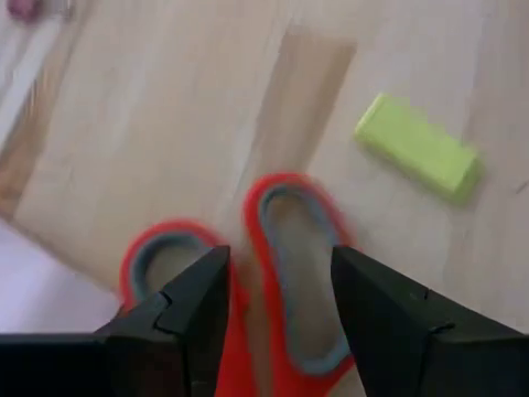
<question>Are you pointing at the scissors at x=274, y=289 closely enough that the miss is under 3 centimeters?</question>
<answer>Yes.</answer>
